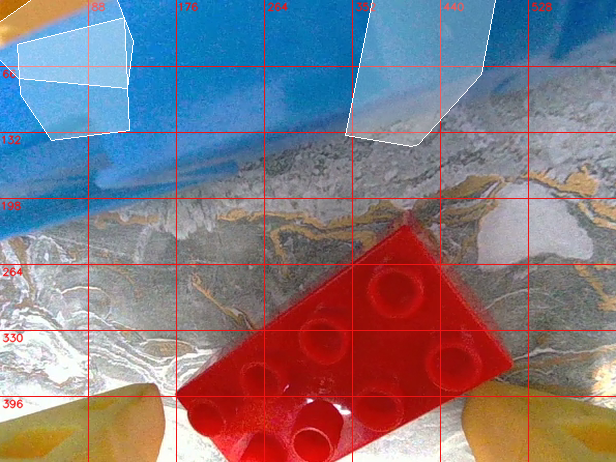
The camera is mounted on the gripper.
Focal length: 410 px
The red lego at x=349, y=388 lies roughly 18 mm from the fingertips.
